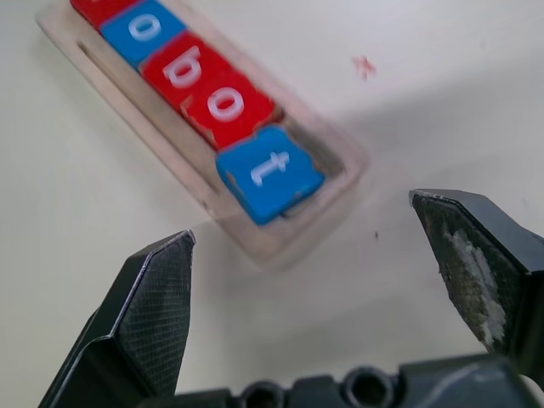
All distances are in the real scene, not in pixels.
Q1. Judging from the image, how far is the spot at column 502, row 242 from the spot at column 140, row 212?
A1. Approximately 10.8 cm.

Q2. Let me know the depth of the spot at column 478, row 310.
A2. Approximately 7.4 cm.

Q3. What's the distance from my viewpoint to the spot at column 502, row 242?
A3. Approximately 6.4 cm.

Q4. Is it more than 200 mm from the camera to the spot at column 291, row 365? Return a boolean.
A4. False

